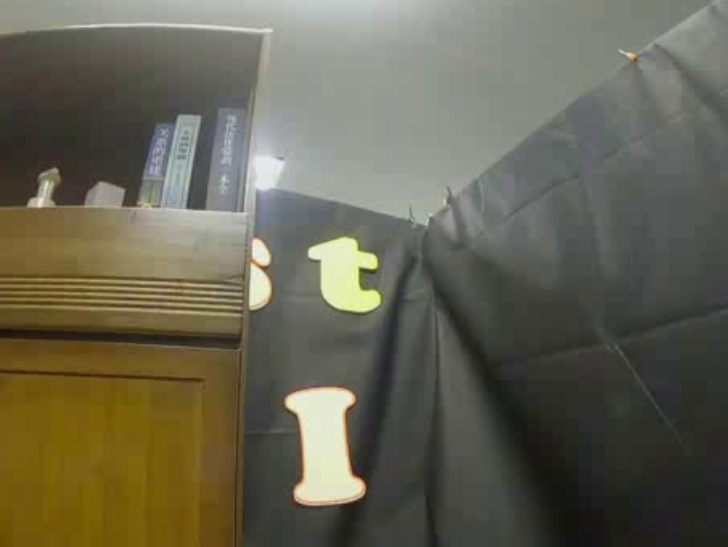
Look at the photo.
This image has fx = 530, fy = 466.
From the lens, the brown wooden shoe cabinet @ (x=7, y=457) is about 348 millimetres away.
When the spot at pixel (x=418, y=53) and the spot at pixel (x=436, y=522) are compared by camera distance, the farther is the spot at pixel (x=418, y=53).
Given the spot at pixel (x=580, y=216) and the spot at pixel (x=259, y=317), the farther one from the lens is the spot at pixel (x=259, y=317).
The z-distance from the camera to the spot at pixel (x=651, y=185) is 742 millimetres.
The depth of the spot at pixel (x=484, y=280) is 1188 millimetres.
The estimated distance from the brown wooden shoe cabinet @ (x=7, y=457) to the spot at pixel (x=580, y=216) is 958 millimetres.
